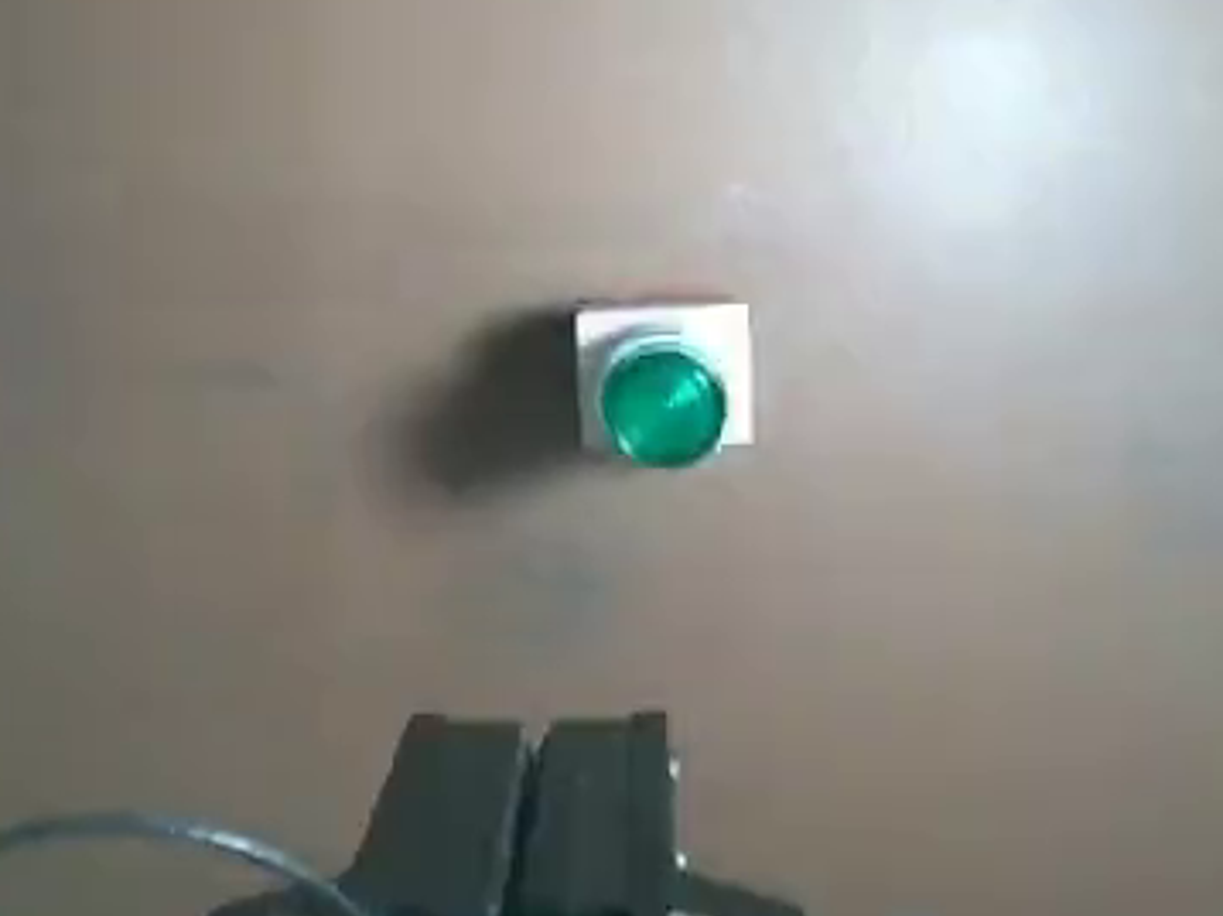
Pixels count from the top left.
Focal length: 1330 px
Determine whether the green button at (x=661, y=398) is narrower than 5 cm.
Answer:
Yes
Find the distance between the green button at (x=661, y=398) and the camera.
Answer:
25.0 cm
